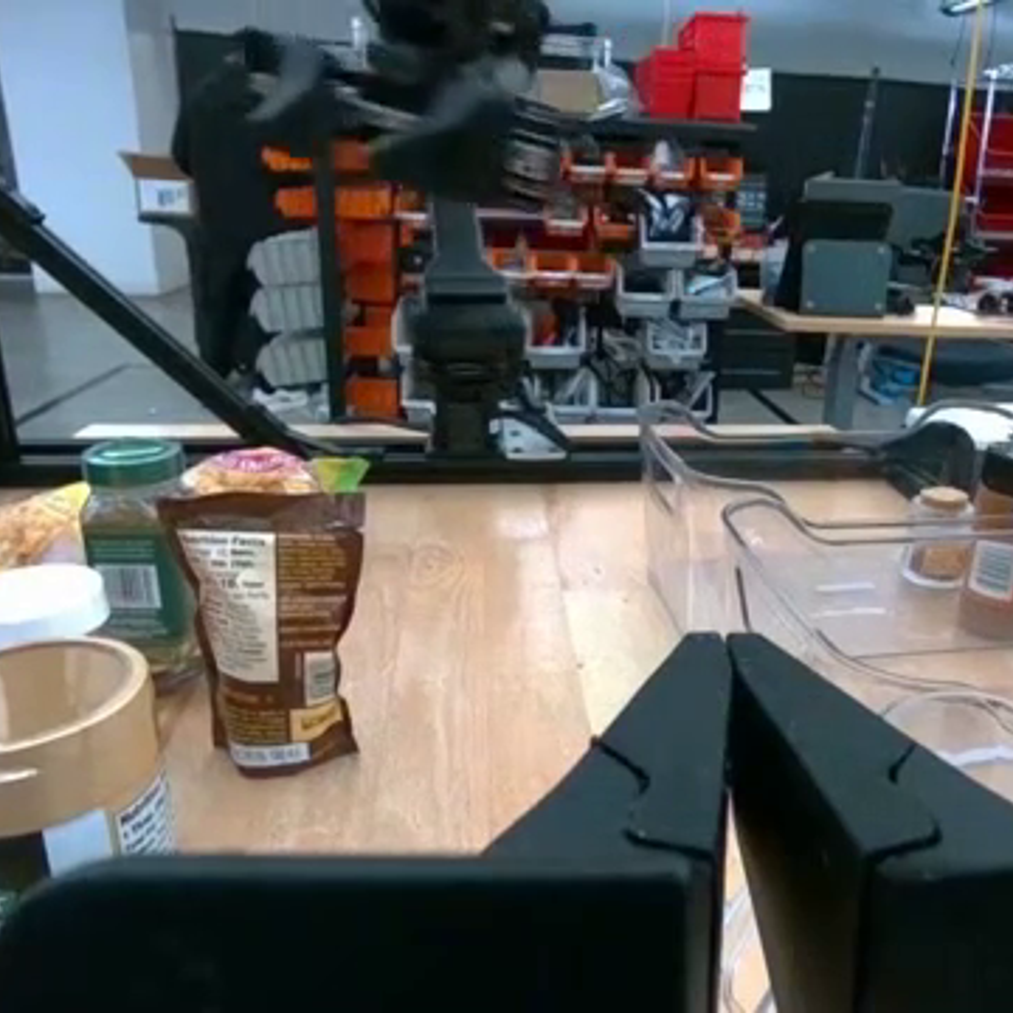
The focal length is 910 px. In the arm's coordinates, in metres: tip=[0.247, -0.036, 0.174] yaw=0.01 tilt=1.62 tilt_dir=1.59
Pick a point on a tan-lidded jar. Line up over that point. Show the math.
Tan-lidded jar: pixel (68, 800)
Spot straight below the gripper: below the picture
Error right in the picture ≈ -0.145 m
Error up in the picture ≈ 0.089 m
Picture right, in the arm's axes = (cos(yaw), sin(yaw)) = (cos(0.01), sin(0.01)) = (1.000, 0.010)
Picture up, in the arm's axes = (-sin(yaw), cos(yaw)) = (-0.010, 1.000)
Move = error right × picture right + error up × picture up = -0.145 × (1.000, 0.010) + 0.089 × (-0.010, 1.000) = (-0.146, 0.088) m
Target = tip + move = (0.247, -0.036) + (-0.146, 0.088) = (0.101, 0.052) m
Distance to move = √((-0.146)² + 0.088²) = 0.170 m
Lined up before moving (within 0.02 m)? 0.170 ≥ 0.02, so no
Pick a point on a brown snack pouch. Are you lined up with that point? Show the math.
Brown snack pouch: pixel (268, 544)
Spot straight below the gripper: below the picture
Error right in the picture ≈ -0.148 m
Error up in the picture ≈ 0.226 m
Picture right, in the arm's axes = (cos(yaw), sin(yaw)) = (cos(0.01), sin(0.01)) = (1.000, 0.010)
Picture up, in the arm's axes = (-sin(yaw), cos(yaw)) = (-0.010, 1.000)
Move = error right × picture right + error up × picture up = -0.148 × (1.000, 0.010) + 0.226 × (-0.010, 1.000) = (-0.150, 0.225) m
Target = tip + move = (0.247, -0.036) + (-0.150, 0.225) = (0.097, 0.189) m
Distance to move = √((-0.150)² + 0.225²) = 0.270 m
Lined up (within 0.02 m)? 0.270 ≥ 0.02, so no
